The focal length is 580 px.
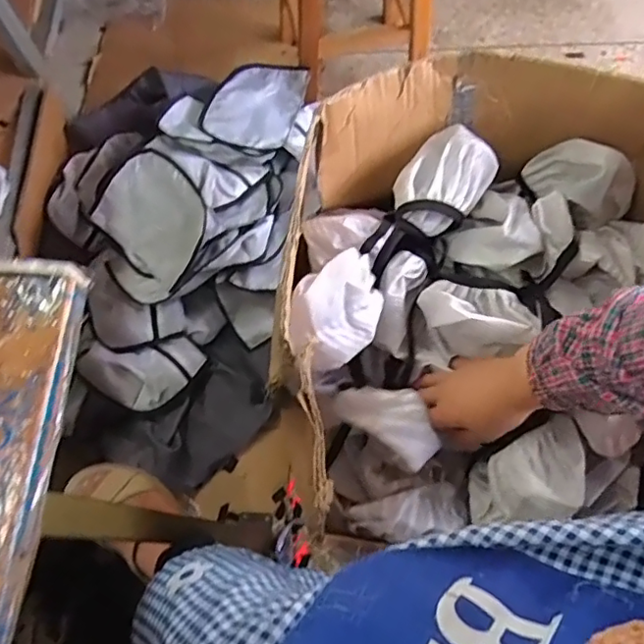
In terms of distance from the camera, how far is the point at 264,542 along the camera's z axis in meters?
0.826

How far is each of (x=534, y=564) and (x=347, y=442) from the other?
1.124ft

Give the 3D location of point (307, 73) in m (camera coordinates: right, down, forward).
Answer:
(-0.027, -0.473, 1.099)

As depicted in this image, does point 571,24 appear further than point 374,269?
Yes

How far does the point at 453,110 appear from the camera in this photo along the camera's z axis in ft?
2.065

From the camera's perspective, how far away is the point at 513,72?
1.890ft

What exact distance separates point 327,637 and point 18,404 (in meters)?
0.193

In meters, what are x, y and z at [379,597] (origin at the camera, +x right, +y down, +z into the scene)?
(0.031, 0.151, 0.317)

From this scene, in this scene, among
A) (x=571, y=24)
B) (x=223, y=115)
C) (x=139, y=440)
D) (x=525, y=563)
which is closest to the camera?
(x=525, y=563)

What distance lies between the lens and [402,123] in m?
0.621

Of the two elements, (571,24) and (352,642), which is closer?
(352,642)

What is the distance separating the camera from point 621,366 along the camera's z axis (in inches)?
16.04

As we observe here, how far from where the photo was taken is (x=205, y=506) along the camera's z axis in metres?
0.934

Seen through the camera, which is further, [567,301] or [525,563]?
[567,301]

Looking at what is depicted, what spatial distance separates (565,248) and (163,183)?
2.069 ft

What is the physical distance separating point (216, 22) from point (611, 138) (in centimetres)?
106.8

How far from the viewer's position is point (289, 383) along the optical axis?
1.769 feet

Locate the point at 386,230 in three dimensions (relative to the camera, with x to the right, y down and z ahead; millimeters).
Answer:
(67, -96, 602)

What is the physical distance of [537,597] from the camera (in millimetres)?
326

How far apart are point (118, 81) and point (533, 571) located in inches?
55.34

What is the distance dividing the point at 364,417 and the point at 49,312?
0.379 metres

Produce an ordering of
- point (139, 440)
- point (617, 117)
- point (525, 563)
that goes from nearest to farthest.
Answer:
point (525, 563)
point (617, 117)
point (139, 440)

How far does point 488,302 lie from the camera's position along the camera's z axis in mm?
590
